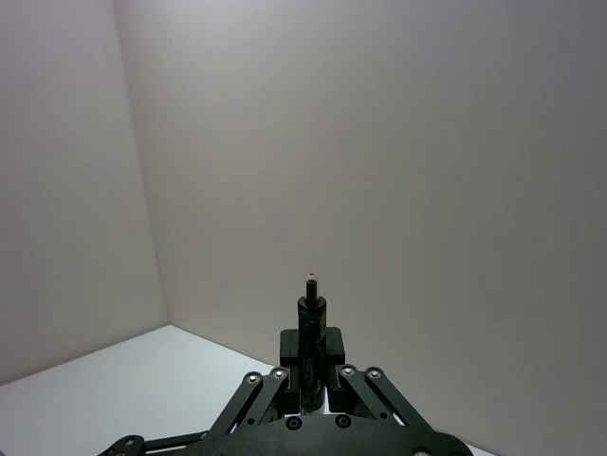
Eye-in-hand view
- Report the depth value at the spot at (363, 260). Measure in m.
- It's 0.505 meters away.
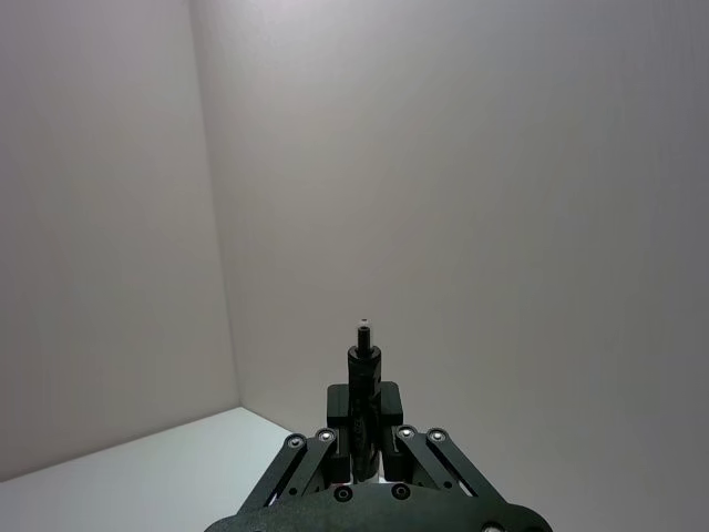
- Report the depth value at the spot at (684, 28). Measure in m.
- It's 0.290 meters away.
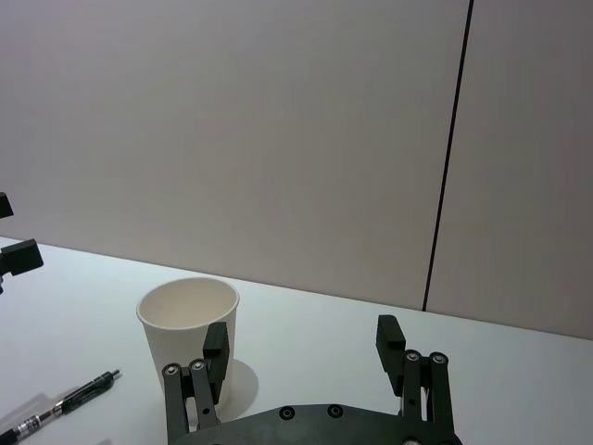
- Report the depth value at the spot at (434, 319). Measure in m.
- It's 0.491 meters away.
